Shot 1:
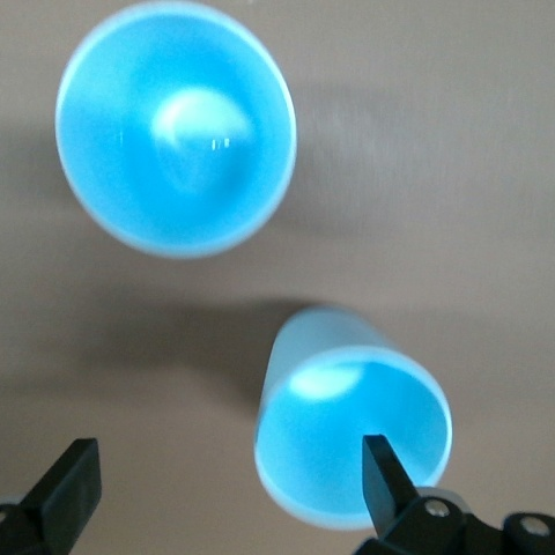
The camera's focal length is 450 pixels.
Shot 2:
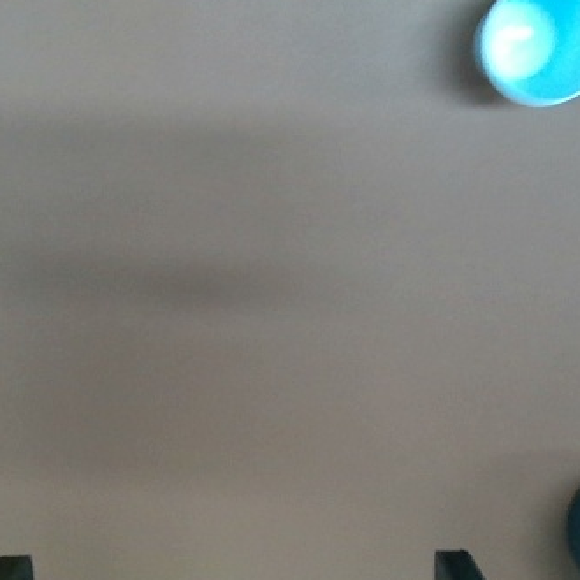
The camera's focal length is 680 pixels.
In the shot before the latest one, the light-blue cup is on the left.
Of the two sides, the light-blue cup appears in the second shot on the right.
